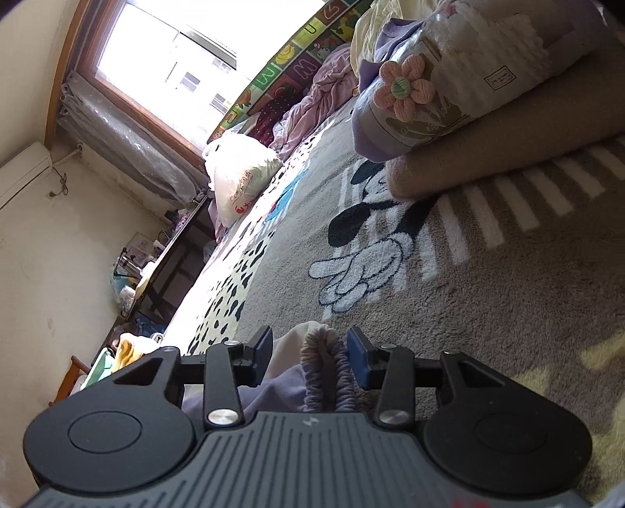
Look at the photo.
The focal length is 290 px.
The point at x=435, y=151 has a depth from the camera of 174 mm.
From the camera's viewpoint, the farther of the point at x=457, y=114 and the point at x=136, y=228 is the point at x=136, y=228.
Between the point at x=406, y=77 and the point at x=136, y=228, the distance is 2432 mm.
Measured from the camera, the point at x=406, y=77 is 135 mm away.
Depth comparison of the point at x=98, y=216 and the point at x=531, y=372: the farther is the point at x=98, y=216.
Measured from the camera, the point at x=218, y=110 is 1588 mm away.
Straight-line distance, the point at x=457, y=114 to the point at x=435, y=151: 40 mm.
